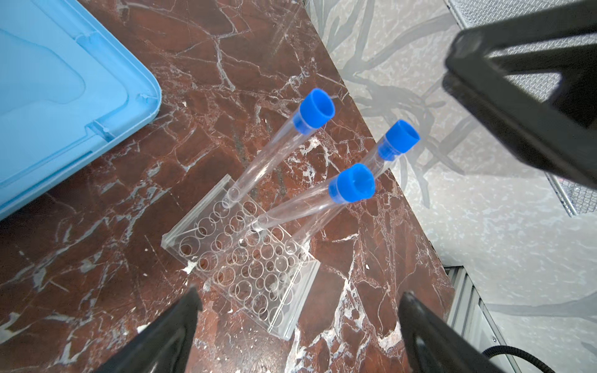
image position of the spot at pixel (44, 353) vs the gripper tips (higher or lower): Lower.
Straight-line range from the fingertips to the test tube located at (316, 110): 85 mm.
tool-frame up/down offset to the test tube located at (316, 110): 73 mm up.
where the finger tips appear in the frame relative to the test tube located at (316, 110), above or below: Below.
